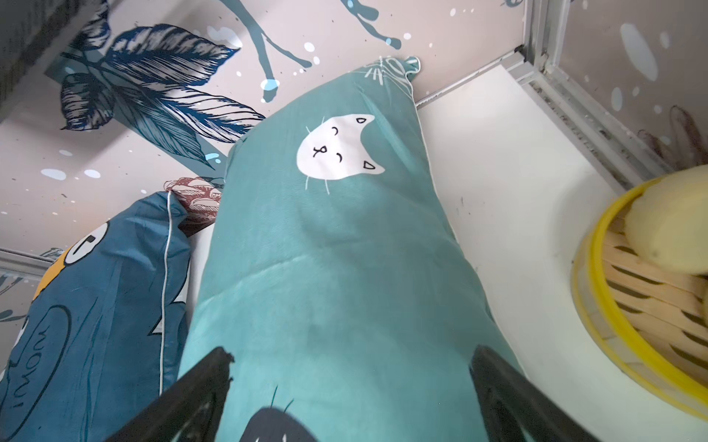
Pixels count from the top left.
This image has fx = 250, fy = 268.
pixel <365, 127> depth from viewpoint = 26.0 centimetres.
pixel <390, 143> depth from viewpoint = 24.8 centimetres.
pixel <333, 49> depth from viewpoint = 38.7 centimetres.
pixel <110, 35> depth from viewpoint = 33.5 centimetres.
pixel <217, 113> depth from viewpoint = 43.9 centimetres.
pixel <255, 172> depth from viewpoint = 28.4 centimetres.
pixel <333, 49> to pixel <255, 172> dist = 23.7 centimetres.
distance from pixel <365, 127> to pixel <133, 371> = 46.3 centimetres.
